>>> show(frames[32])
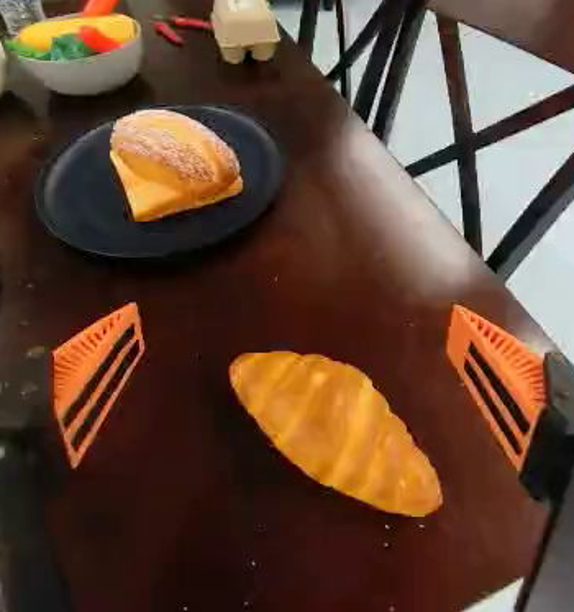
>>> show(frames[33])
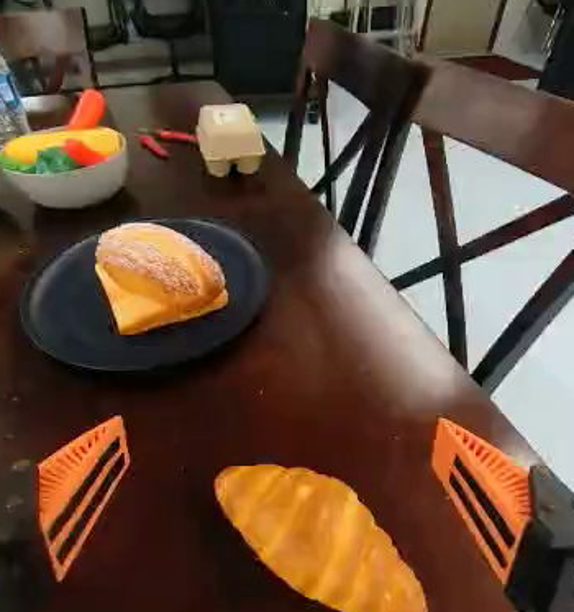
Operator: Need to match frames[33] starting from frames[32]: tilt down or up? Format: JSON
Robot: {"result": "up"}
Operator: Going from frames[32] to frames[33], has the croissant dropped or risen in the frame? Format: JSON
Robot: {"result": "dropped"}
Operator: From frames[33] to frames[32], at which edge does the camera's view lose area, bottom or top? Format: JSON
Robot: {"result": "top"}
